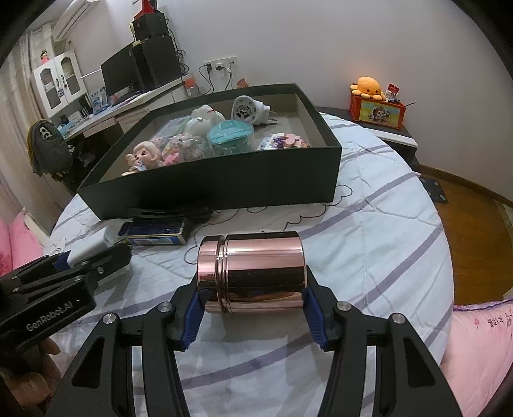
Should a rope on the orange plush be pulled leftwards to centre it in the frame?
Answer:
Yes.
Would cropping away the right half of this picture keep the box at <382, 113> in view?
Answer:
No.
